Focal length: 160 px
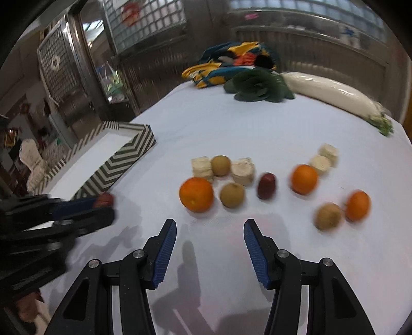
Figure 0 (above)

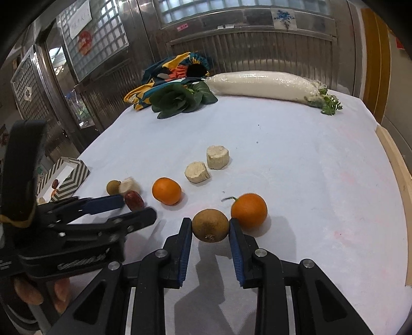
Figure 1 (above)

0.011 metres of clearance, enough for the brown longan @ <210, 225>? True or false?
false
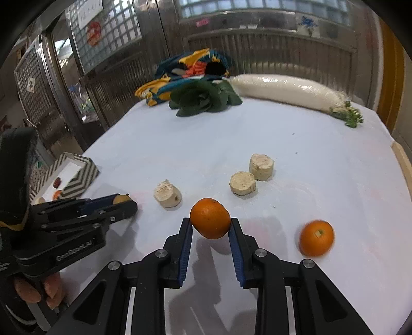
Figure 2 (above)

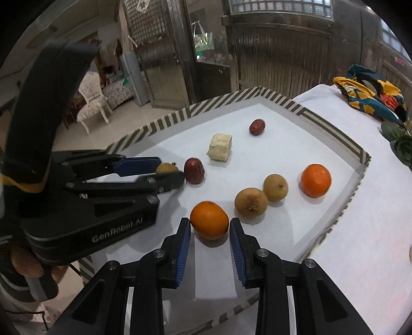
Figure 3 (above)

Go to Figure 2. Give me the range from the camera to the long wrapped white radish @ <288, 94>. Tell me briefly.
The z-distance from the camera to the long wrapped white radish @ <288, 94> is 0.284 metres.
